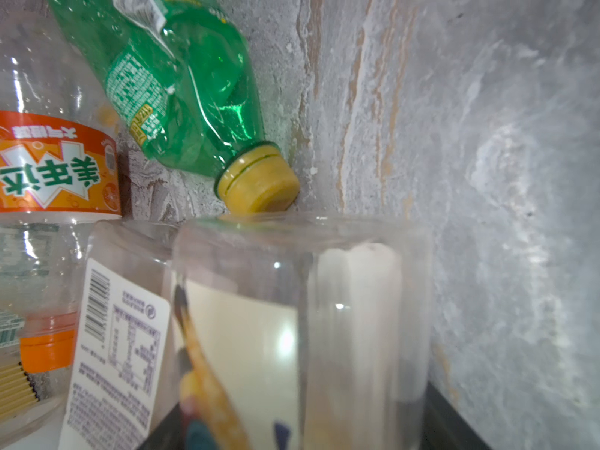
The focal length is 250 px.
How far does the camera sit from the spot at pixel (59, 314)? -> 12.6 cm.
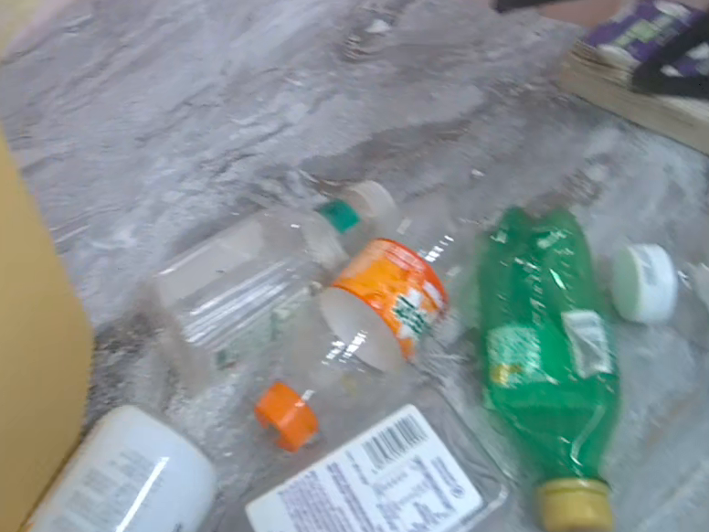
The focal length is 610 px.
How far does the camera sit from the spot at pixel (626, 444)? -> 33.5 cm.
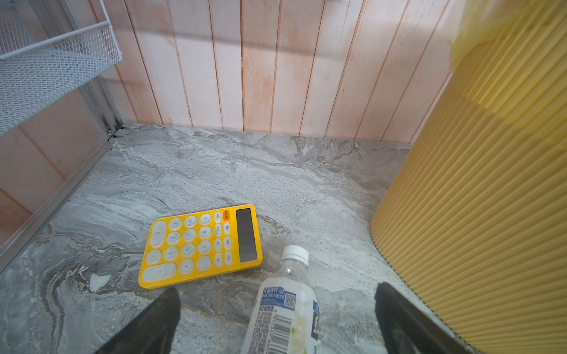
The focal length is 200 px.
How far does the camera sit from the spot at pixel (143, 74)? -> 38.9 cm.
